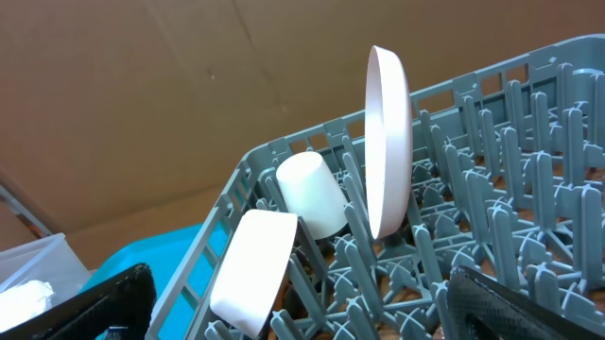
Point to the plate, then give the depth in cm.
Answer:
[388,141], 21.0 cm

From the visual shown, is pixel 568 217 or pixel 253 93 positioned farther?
pixel 253 93

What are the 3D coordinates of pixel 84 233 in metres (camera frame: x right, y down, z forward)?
(-0.566, 0.172, 0.798)

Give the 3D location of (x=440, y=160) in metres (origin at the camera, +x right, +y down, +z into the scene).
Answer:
(0.172, -0.010, 0.372)

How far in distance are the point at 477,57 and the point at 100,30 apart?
67.9 centimetres

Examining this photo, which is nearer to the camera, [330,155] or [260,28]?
[330,155]

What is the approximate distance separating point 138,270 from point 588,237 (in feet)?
0.863

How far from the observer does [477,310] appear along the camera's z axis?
8.0 cm

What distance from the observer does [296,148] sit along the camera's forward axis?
0.493 metres

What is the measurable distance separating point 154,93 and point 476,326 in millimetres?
669

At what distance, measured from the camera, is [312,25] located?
51.7cm

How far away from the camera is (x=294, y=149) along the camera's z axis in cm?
49.4

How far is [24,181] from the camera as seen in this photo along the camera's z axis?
0.817 metres

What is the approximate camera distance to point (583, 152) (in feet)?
0.983

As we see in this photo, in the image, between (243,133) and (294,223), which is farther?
(243,133)

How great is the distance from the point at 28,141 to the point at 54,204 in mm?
199

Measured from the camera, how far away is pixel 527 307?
0.216 ft

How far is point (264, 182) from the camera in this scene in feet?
1.621
